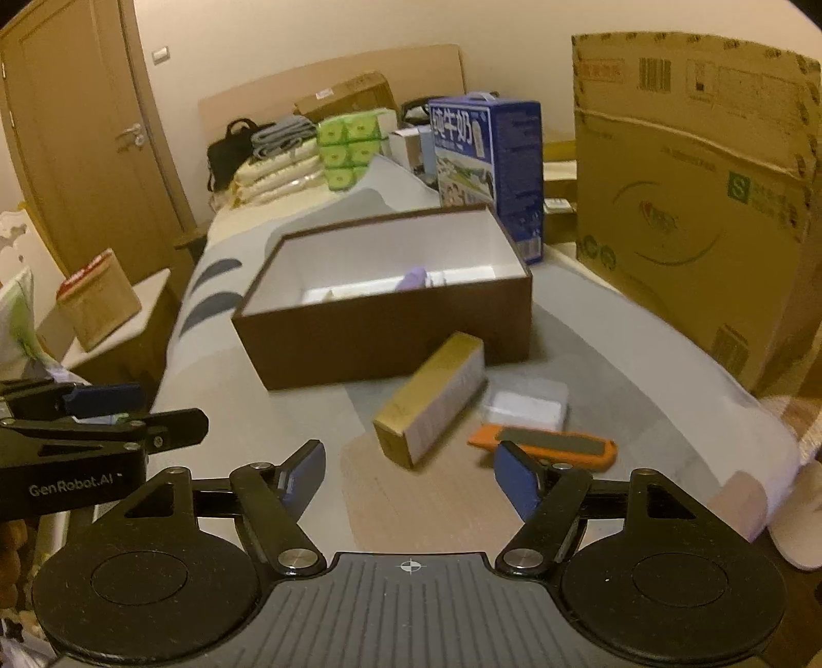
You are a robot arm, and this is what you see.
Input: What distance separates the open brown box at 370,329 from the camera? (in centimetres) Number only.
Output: 41.7
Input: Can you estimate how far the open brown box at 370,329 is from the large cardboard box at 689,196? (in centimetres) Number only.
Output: 40.1
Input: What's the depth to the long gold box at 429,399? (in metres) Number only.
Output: 0.352
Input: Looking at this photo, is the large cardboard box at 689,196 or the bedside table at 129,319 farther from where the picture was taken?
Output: bedside table
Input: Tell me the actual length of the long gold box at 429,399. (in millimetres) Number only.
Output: 153
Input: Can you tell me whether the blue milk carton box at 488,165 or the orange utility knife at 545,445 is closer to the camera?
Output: orange utility knife
